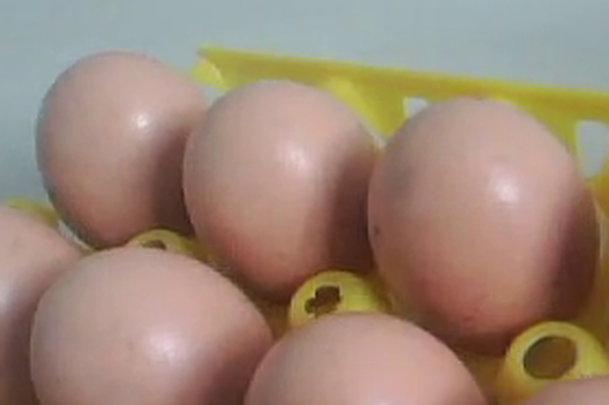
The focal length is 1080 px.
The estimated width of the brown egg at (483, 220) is 0.041 metres.
